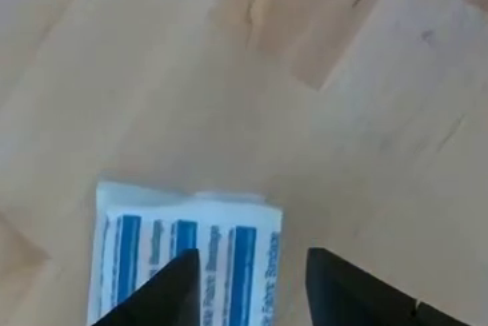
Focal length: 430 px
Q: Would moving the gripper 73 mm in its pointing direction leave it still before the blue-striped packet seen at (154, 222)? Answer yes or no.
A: no
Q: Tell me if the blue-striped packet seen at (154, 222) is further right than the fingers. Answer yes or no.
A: no
